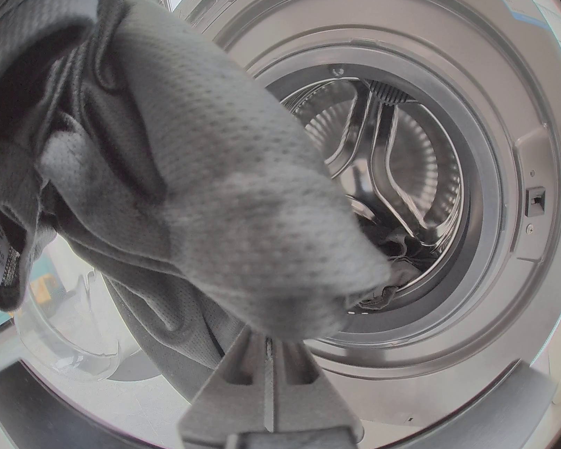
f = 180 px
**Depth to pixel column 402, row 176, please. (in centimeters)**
Depth: 34.3 cm.

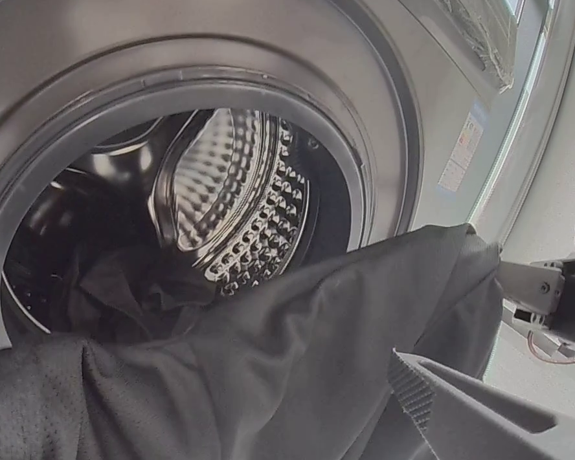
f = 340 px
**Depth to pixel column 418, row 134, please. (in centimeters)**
Depth: 29.2 cm.

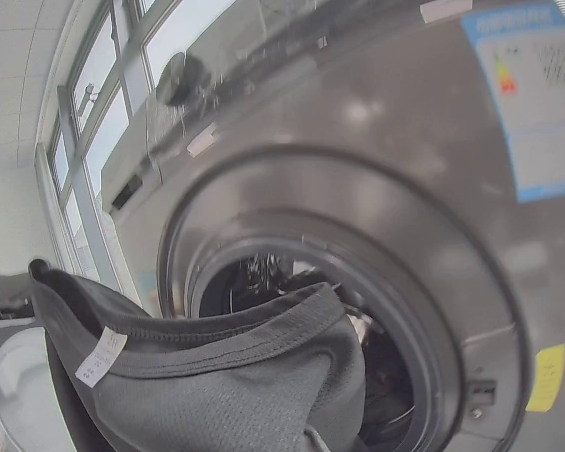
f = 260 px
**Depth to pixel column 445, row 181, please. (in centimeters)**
Depth: 14.1 cm.

